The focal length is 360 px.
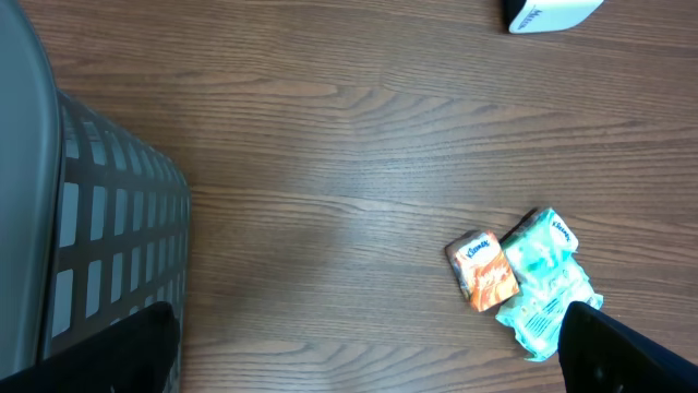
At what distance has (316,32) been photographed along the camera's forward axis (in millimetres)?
394

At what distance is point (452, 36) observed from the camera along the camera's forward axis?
1.337 feet

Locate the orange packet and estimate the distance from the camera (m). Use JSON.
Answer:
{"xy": [482, 269], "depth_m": 0.375}

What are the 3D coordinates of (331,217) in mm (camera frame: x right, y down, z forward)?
(-22, 22, 393)

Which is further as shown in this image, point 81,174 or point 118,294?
point 118,294

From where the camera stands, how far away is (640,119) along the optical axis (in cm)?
42.7

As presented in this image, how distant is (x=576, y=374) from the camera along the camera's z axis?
3.41 inches

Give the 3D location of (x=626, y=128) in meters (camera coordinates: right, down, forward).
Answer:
(0.335, -0.084, 0.426)

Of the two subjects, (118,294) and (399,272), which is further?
(399,272)

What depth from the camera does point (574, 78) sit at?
0.420 meters

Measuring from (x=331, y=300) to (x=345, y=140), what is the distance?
17.8 centimetres

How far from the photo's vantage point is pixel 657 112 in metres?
0.429

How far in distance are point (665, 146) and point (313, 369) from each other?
498mm

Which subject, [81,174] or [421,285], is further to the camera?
[421,285]

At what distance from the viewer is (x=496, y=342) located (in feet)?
1.339

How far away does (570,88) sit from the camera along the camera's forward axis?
0.420 meters

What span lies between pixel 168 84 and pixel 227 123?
75 mm

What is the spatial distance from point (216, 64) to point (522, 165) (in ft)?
1.196

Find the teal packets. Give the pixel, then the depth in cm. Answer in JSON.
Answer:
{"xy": [542, 277], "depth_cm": 38.4}
